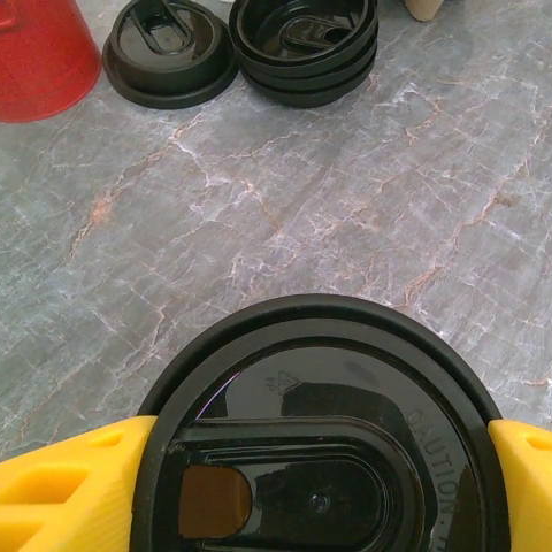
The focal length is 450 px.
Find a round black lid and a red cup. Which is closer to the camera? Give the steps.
Round black lid: at (320, 426), depth: about 8.9 cm
Red cup: at (27, 52), depth: about 24.4 cm
Comparison: 8.9 < 24.4
Closer to the camera: round black lid
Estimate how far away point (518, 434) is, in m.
0.084
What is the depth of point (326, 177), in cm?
27.3
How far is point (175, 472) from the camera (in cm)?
8.5
